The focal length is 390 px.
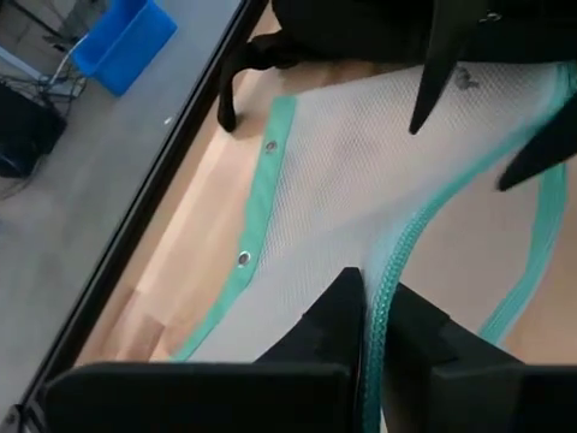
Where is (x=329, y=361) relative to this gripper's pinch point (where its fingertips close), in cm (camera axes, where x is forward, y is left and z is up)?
(-5.1, 1.2, -0.1)

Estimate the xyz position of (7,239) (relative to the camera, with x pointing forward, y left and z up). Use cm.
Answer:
(245.9, 169.1, -14.2)

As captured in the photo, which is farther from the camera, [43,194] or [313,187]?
[43,194]

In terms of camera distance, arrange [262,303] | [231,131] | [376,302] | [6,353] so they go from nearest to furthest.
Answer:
1. [376,302]
2. [262,303]
3. [231,131]
4. [6,353]

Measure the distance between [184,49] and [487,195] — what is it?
2450 mm

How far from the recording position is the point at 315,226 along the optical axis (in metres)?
0.330

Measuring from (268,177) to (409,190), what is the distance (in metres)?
0.141

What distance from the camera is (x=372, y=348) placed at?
7.8 centimetres

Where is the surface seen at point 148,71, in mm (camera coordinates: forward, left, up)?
(2507, 873, 908)

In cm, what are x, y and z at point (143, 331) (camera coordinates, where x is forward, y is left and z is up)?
(39.4, 14.3, -11.4)

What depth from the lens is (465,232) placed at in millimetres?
260

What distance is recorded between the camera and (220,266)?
1.229 feet

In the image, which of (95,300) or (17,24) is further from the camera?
(17,24)

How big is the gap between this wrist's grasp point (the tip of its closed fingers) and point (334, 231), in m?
0.211

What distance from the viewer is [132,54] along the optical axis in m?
2.539

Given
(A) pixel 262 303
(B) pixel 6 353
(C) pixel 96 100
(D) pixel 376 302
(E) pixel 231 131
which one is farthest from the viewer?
(C) pixel 96 100

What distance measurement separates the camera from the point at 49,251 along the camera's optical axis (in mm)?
2152

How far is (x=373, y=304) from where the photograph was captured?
8.0 cm

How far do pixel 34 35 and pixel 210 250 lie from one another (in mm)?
3843

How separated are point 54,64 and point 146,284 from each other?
11.170 ft

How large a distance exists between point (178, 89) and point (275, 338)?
2143 millimetres

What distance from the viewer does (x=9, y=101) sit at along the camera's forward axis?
2554 millimetres

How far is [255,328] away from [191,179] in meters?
0.206

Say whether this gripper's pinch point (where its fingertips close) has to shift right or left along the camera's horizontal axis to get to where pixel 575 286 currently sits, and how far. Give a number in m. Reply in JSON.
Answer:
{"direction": "right", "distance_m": 0.151}

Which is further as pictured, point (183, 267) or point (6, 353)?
point (6, 353)

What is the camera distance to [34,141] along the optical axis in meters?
2.700

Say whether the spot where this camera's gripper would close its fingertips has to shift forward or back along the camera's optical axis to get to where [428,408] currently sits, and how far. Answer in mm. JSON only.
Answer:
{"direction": "back", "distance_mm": 56}
